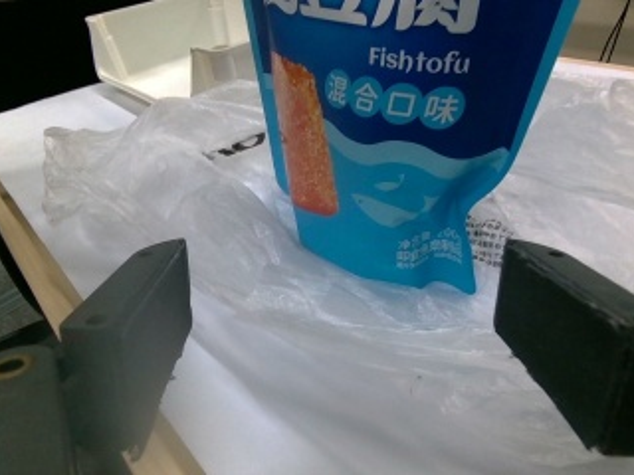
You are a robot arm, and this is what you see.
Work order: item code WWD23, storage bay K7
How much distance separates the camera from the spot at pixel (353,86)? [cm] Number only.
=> 17.5
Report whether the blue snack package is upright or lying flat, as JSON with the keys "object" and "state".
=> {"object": "blue snack package", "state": "upright"}
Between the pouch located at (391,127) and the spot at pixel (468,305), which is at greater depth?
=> spot at pixel (468,305)
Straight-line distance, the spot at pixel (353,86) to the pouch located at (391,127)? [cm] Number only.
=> 2.3
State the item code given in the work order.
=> The item code is WWD23.
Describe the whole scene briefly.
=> A blue package labelled "Fishtofu" stands on crumpled, translucent plastic spread over a white surface. Two dark gripper fingers reach in from the left and right edges, and a cream-coloured plastic container sits in the background at the upper left.
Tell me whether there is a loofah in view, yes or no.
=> No, there isn't one.
